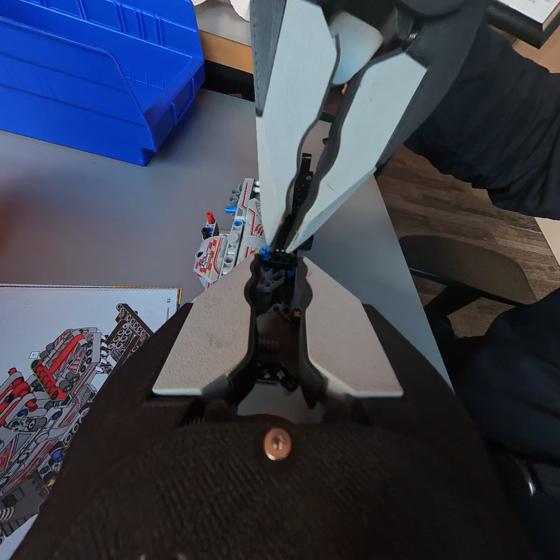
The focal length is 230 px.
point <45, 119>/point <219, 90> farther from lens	Point <219, 90>
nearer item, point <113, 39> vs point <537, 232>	Point <113, 39>
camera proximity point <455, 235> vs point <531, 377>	Point <531, 377>
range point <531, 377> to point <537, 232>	256.7 centimeters
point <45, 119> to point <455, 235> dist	197.0 centimeters
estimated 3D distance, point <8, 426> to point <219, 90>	51.7 centimeters
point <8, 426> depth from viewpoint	13.0 centimeters
